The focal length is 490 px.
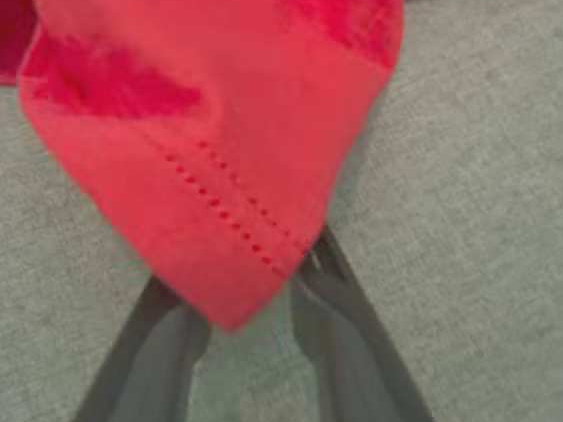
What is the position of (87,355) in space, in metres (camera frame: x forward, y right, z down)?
(0.120, -0.048, 0.036)

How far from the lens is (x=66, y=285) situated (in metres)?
0.125

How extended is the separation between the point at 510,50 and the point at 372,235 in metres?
0.075

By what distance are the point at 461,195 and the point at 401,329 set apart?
0.131ft

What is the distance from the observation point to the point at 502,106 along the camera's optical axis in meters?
0.146

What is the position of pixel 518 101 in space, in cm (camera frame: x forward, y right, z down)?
(14.6, 6.9, -3.2)

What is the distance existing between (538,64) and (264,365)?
0.119 m

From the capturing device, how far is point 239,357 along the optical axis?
0.398 ft

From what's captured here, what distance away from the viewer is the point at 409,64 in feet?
0.492

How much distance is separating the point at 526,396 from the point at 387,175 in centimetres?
6.3

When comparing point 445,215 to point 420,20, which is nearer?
point 445,215

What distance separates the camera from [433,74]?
149mm

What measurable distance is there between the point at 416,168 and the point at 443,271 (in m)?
0.029

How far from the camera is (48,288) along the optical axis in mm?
125

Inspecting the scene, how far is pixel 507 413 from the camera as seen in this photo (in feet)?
0.400

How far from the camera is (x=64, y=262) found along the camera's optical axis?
0.127 meters

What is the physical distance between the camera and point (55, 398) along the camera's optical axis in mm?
116

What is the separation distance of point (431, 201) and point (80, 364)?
0.100 m

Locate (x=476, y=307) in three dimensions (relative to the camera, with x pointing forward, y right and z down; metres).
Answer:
(0.128, 0.049, 0.024)
